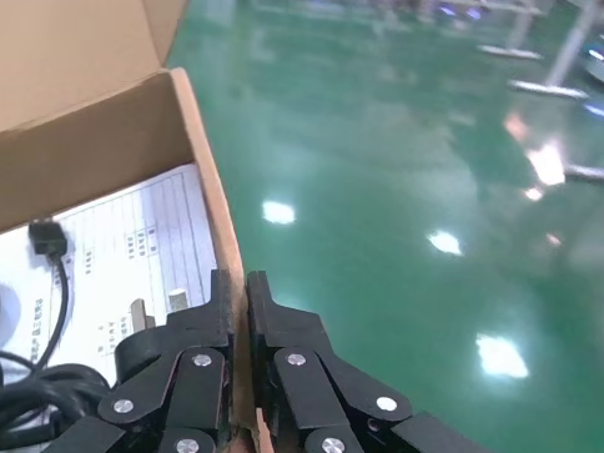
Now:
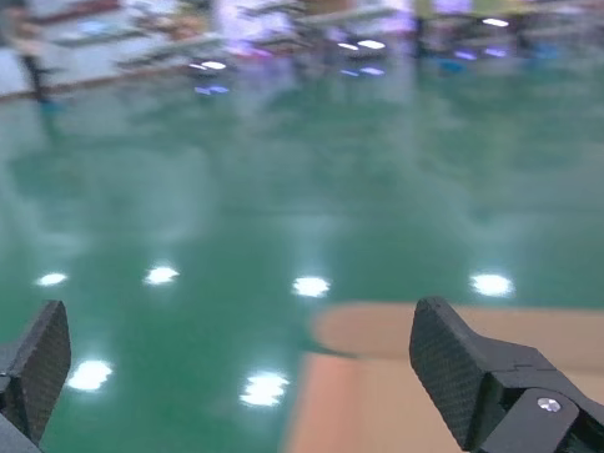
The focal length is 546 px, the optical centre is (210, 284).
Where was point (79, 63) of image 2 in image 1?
out of view
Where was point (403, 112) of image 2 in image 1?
[224, 37]
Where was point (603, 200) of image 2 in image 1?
[372, 160]
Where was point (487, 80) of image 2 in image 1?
[300, 19]
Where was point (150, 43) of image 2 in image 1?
out of view
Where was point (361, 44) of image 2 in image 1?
out of view
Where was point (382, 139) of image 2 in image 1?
[195, 61]
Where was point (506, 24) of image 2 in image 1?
out of view
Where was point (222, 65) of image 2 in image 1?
out of view
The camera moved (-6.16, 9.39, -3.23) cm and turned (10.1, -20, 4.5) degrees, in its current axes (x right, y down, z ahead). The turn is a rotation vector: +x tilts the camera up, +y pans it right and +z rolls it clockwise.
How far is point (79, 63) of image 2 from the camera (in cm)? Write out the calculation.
Same point in image 1: out of view, so can't triangulate
Depth by eye ≈ 557.0 cm
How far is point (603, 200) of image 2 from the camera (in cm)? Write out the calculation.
Same point in image 1: (372, 160)
Lens distortion: small
With the camera's turn undone = (372, 160) rotated by (-10.1, 20, -4.5) degrees = (596, 223)
Parallax in y = 223 - 200 = 23 px
Pixels from centre = 223 - 284 = -61 px
Depth = (focal length · move down - pixels from centre · move ahead) / parallax = (546 · 9.39 - (-61) · (-3.23)) / 23 = (5126.94 - 197.03) / 23 = 4929.91 / 23 = 214.3 cm
